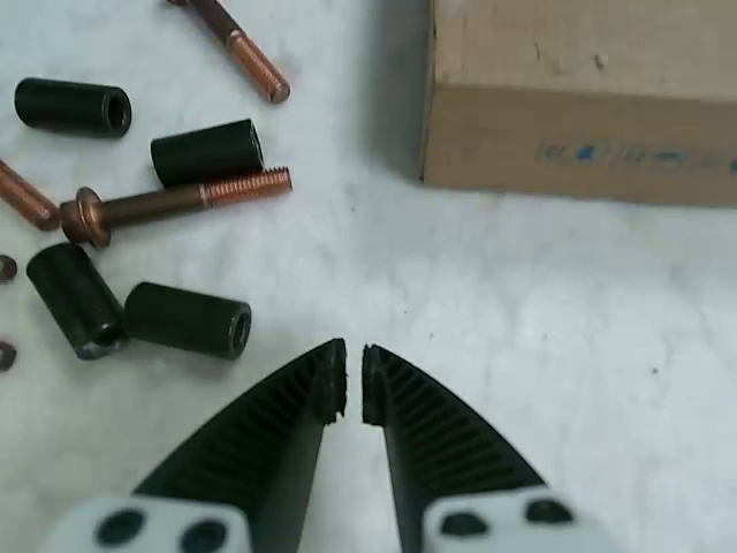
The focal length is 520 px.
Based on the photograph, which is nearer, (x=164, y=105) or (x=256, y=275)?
(x=256, y=275)

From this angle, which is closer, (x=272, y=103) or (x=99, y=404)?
(x=99, y=404)

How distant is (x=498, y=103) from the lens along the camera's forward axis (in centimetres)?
13.2

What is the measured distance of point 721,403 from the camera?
14.7cm

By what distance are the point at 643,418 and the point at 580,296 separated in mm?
38

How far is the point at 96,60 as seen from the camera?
0.196 m

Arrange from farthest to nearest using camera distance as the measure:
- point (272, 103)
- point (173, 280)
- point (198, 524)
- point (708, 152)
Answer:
point (272, 103)
point (173, 280)
point (708, 152)
point (198, 524)

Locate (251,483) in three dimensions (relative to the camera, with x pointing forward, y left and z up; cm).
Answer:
(8.4, 2.1, -3.3)

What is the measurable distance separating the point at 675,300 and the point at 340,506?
116mm

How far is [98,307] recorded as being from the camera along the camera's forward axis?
0.148m

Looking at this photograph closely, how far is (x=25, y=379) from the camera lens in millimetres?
154

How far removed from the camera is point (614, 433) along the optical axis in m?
0.146

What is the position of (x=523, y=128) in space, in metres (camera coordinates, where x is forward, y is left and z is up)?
(0.139, -0.038, 0.040)

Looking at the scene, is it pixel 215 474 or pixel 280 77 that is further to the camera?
pixel 280 77

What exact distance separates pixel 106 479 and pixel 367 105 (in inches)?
5.62

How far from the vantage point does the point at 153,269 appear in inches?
6.52

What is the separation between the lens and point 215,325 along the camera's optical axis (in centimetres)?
14.4

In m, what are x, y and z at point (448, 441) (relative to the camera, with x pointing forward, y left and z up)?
(0.094, -0.012, -0.030)

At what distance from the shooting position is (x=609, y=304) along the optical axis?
15.8cm

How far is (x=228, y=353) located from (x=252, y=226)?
45 mm

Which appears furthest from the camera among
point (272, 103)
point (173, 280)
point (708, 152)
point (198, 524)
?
point (272, 103)

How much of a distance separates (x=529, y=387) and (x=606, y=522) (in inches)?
1.54

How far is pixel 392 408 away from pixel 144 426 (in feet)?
0.272
